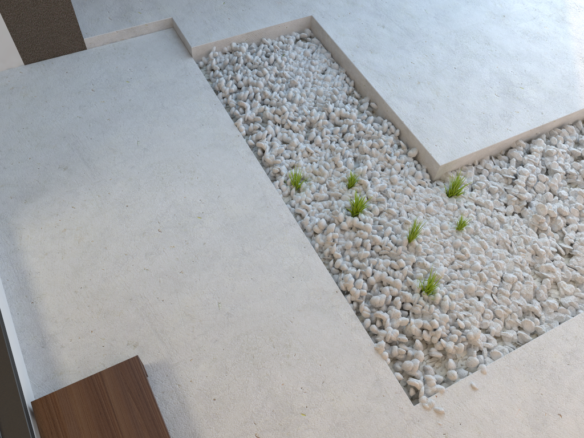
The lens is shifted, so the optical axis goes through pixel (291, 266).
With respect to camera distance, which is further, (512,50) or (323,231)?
(512,50)

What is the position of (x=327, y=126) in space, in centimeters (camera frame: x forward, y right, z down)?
(248, 17, -69)

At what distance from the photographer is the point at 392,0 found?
2.88m

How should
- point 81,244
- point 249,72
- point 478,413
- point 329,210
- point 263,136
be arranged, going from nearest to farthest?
point 478,413, point 81,244, point 329,210, point 263,136, point 249,72

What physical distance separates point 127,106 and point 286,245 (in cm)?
108

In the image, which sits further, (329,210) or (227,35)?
(227,35)

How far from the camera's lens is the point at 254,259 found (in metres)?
2.02

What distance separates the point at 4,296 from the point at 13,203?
0.44 meters

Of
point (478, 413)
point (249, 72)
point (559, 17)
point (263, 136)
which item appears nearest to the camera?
point (478, 413)

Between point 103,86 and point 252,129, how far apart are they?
2.53 ft

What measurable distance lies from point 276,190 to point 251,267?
0.42m

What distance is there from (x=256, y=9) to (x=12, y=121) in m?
1.39

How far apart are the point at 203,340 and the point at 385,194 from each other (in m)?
1.04

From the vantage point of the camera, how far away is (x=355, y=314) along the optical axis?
1926 millimetres

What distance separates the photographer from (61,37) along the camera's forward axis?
2.49m

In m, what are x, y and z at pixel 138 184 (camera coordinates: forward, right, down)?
(2.18, -0.66, -0.35)

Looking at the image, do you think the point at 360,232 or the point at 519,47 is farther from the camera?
the point at 519,47

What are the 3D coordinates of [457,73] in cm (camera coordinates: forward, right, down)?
(259, 85, -99)

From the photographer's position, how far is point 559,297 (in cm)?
208

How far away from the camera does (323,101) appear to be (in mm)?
2538

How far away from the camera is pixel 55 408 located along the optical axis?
1.58 metres

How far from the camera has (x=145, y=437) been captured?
1.56 meters

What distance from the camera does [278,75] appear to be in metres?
2.61
